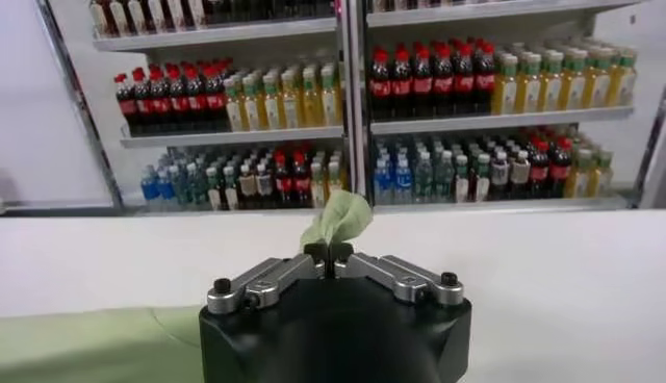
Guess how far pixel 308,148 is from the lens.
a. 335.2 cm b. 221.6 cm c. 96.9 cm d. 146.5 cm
d
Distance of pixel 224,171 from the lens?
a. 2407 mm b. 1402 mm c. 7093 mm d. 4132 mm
b
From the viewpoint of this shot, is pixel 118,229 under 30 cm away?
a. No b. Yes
a
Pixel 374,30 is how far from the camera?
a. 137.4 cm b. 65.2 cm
a
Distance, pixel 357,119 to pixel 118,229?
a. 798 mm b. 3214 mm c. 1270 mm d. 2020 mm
a
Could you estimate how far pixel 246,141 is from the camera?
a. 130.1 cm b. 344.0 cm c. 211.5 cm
a
